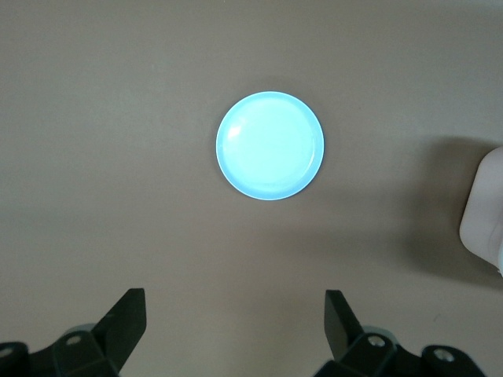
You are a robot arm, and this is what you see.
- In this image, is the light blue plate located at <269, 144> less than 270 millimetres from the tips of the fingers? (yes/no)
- no
